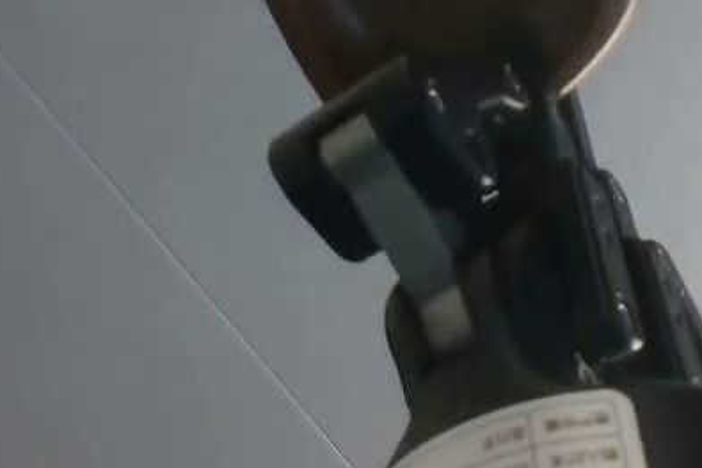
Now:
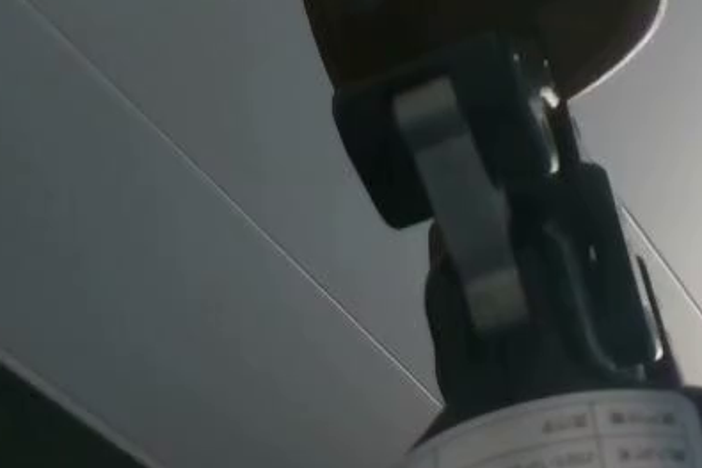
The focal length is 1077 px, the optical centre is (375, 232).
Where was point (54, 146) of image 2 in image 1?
[207, 439]
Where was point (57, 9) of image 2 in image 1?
[229, 302]
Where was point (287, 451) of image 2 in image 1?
out of view
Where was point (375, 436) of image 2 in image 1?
out of view
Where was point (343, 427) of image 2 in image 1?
out of view
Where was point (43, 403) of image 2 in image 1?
out of view
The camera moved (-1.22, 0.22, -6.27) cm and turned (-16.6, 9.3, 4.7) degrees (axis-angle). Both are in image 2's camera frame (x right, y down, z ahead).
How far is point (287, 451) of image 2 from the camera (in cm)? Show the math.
Same point in image 1: out of view, so can't triangulate
Estimated depth ≈ 177.7 cm
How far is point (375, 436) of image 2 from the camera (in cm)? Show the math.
Same point in image 1: out of view, so can't triangulate
Estimated depth ≈ 176.9 cm
